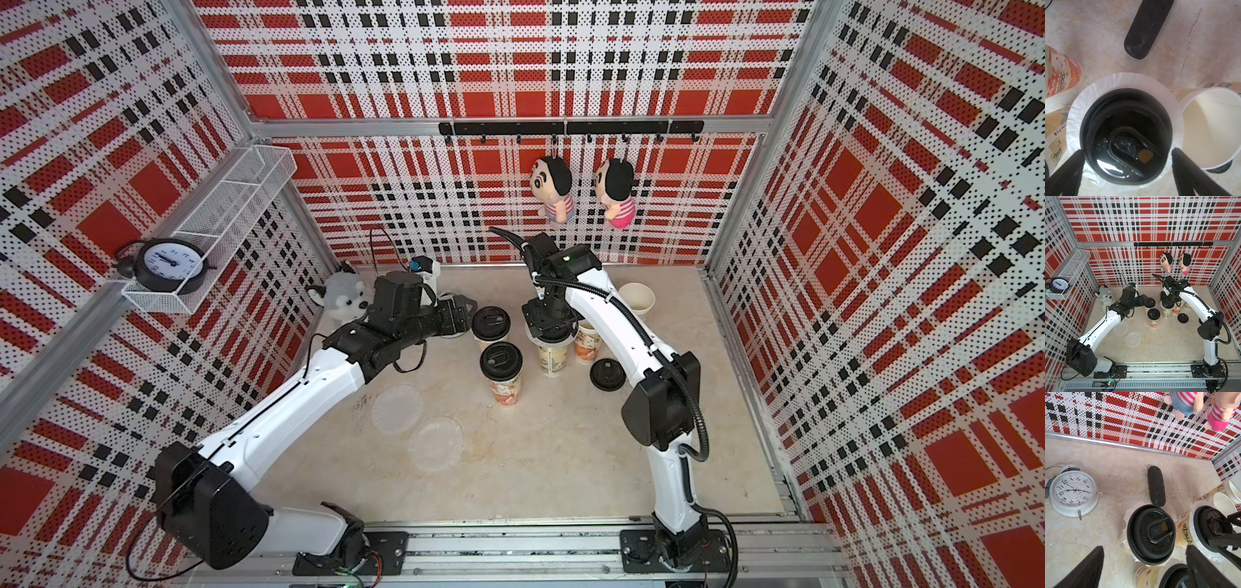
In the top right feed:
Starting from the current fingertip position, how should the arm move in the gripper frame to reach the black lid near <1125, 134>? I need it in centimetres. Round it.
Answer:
0cm left / 2cm up / 1cm forward
